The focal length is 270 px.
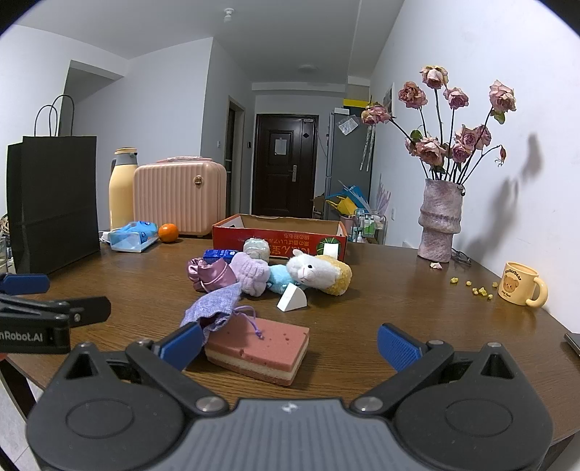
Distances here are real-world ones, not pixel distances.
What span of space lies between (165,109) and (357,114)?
92.68 inches

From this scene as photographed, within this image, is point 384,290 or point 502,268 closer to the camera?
point 384,290

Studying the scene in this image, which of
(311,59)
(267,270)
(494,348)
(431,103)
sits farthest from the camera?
(311,59)

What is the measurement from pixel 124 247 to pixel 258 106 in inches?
191.34

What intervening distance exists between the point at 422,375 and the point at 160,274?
1.769 ft

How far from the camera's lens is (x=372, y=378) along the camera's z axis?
27.0 cm

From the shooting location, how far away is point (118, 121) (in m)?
2.700

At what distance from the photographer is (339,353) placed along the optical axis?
1.028 ft

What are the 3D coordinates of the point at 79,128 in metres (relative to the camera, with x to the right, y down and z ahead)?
(-3.182, -2.001, 2.749)

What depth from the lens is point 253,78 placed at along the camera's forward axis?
3.935m

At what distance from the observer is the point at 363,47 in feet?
7.538

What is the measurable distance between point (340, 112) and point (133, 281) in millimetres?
3195

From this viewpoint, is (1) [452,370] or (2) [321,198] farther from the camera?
(2) [321,198]

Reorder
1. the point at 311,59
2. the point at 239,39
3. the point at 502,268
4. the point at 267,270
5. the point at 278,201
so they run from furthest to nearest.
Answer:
the point at 278,201
the point at 311,59
the point at 239,39
the point at 502,268
the point at 267,270

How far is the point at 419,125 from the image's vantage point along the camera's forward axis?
4.584 ft

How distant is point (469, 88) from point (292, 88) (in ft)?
13.877

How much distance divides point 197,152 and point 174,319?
2916 millimetres

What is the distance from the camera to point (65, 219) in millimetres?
485

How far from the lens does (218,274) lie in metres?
0.416

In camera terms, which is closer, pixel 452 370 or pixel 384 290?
pixel 452 370

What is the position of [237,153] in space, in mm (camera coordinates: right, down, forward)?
(-869, -1772, 4142)

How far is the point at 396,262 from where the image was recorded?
0.693 meters

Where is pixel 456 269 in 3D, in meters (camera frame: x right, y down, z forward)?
(0.465, 0.023, 0.659)
